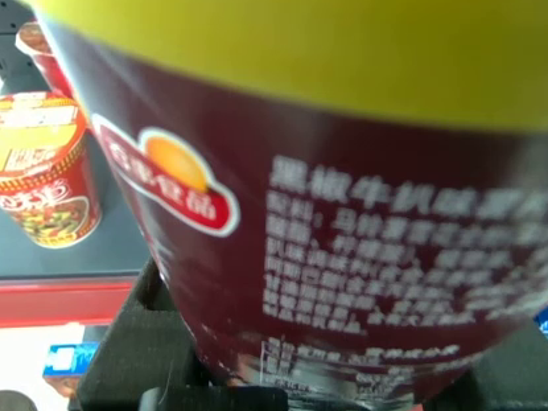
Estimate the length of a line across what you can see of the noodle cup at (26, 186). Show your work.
Actual size ≈ 11.4 cm
Opposite edges: (10, 95), (37, 243)
Apparent size = sqrt((37 - 10)^2 + (243 - 95)^2) = 150 px
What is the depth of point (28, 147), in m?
0.29
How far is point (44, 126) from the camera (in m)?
0.31
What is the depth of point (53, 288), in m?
0.34
